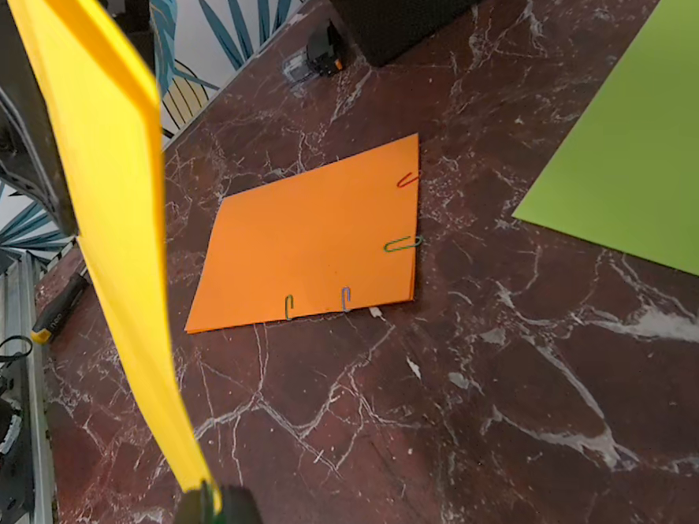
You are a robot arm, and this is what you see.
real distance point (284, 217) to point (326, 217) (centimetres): 4.9
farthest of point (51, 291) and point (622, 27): point (51, 291)
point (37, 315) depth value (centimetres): 61.6
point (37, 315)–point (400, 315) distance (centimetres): 48.9
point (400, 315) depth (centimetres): 38.4
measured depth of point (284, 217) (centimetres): 49.1
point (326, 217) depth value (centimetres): 46.2
